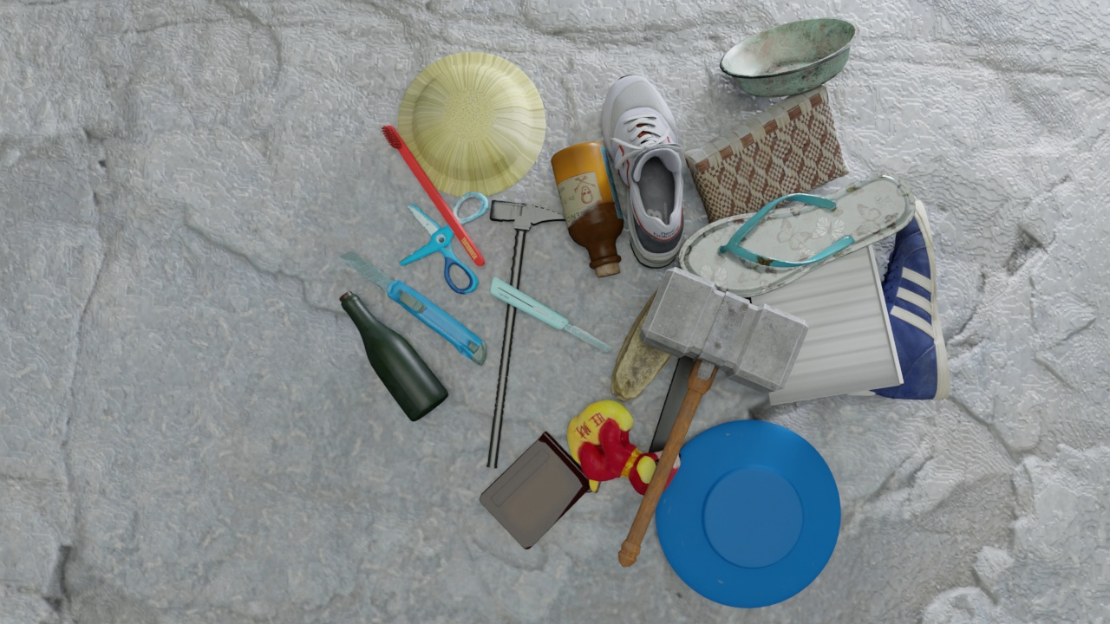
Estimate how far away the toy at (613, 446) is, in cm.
93.6
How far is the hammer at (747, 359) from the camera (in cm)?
87.1
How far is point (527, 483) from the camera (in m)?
0.950
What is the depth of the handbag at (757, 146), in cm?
94.4
